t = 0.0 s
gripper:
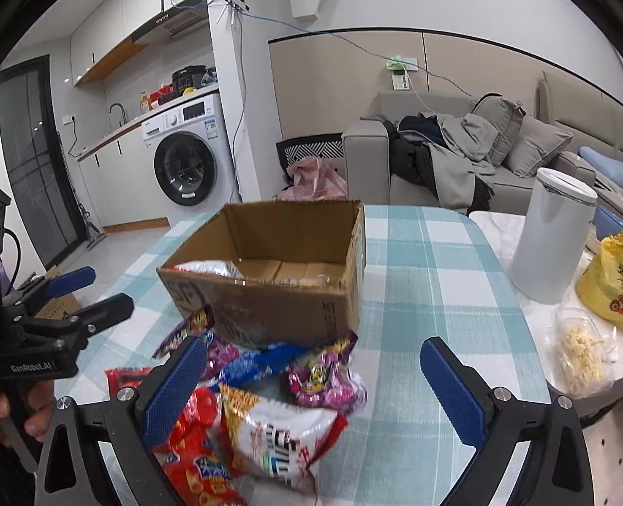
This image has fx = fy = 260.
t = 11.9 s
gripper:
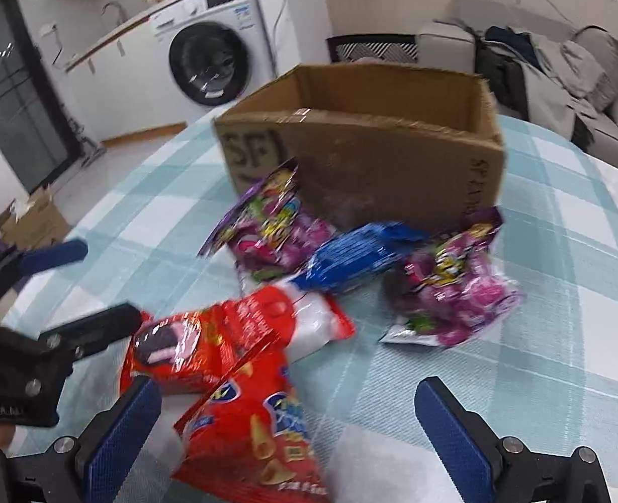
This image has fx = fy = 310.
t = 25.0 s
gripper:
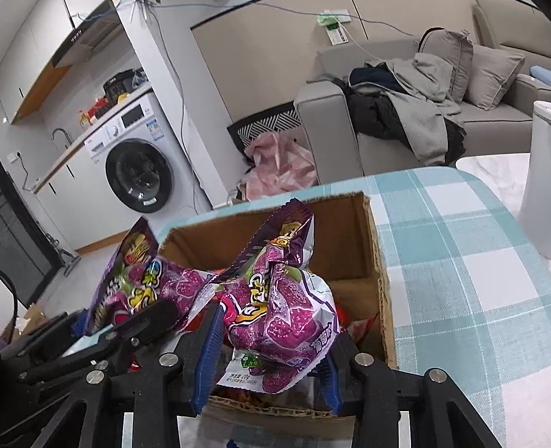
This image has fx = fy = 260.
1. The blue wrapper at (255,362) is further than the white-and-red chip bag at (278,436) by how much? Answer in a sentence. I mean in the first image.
The blue wrapper at (255,362) is more remote from the camera than the white-and-red chip bag at (278,436) by 6.2 cm.
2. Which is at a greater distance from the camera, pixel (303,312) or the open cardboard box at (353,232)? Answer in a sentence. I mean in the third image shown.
Seen from the camera, of pixel (303,312) and the open cardboard box at (353,232) the further one is the open cardboard box at (353,232).
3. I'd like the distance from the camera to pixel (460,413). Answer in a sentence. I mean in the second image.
From the look of it, pixel (460,413) is 7.7 cm from the camera.
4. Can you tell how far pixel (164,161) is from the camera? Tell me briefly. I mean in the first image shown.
Looking through the camera, pixel (164,161) is about 157.5 cm away.
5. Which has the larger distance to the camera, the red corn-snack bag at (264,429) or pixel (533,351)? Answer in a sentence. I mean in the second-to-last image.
Of the red corn-snack bag at (264,429) and pixel (533,351), the one farther from the camera is pixel (533,351).
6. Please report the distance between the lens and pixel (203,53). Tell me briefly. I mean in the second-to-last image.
Measured from the camera, pixel (203,53) is 147.1 cm away.
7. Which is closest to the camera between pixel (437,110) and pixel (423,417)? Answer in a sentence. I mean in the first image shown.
Looking at pixel (437,110) and pixel (423,417), what sits nearer the lens is pixel (423,417).
